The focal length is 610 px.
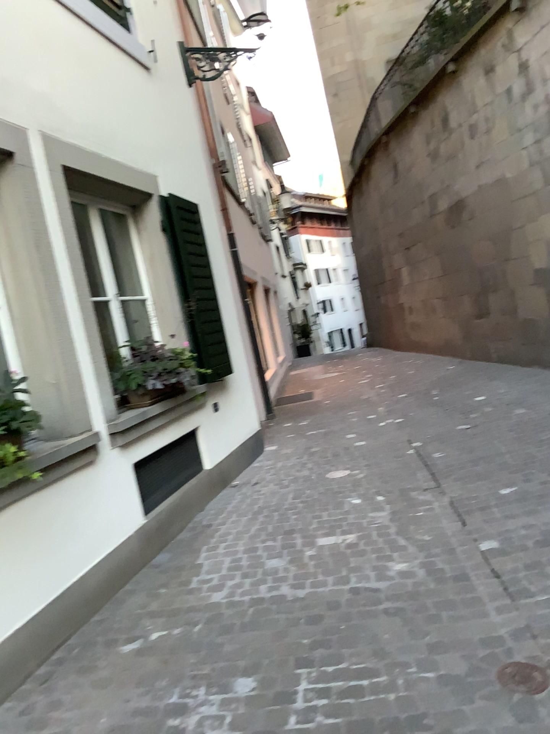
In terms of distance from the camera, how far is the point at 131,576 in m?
3.49

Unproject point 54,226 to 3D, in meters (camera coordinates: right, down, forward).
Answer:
(-1.22, -0.74, 3.39)

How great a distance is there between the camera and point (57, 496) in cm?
305

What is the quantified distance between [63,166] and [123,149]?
3.05 ft

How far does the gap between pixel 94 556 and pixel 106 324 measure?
1601mm

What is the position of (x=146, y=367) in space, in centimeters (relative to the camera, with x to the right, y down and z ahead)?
(-87, 5, 417)

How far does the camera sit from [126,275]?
450 cm

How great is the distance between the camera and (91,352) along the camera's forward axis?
3.77 metres

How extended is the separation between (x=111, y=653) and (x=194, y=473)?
2134 millimetres

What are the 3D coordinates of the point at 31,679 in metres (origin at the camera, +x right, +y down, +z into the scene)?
(-1.02, 1.35, 2.57)

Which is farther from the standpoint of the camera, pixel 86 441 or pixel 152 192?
pixel 152 192

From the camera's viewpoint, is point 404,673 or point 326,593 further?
point 326,593

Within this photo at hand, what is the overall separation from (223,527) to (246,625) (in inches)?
52.5

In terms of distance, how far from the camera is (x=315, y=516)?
4.03 meters

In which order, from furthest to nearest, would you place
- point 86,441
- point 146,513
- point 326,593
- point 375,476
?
point 375,476
point 146,513
point 86,441
point 326,593

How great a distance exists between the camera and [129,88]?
192 inches

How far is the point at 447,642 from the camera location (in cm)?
239

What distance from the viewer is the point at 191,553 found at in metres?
3.68

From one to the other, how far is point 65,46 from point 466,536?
12.7 feet

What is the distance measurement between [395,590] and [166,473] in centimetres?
202

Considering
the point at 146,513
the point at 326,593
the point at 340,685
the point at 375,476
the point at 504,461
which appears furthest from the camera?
the point at 375,476

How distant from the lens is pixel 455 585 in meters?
2.82
